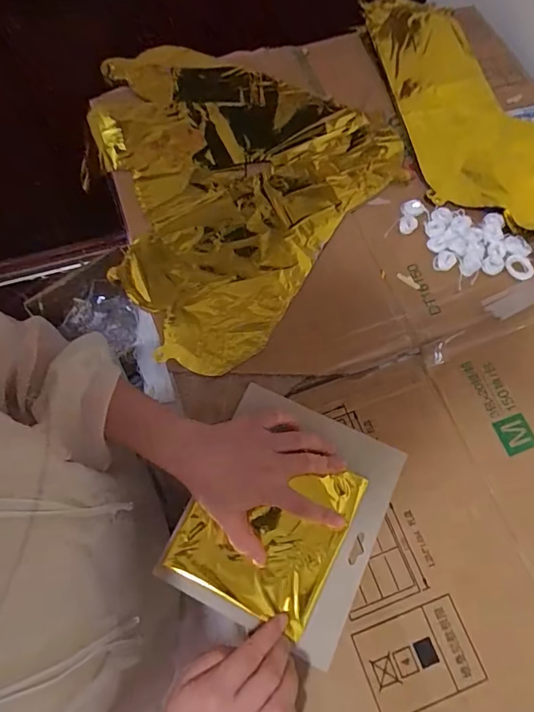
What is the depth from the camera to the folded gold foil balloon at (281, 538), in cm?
39.8
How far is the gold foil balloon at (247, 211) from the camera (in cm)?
54.5
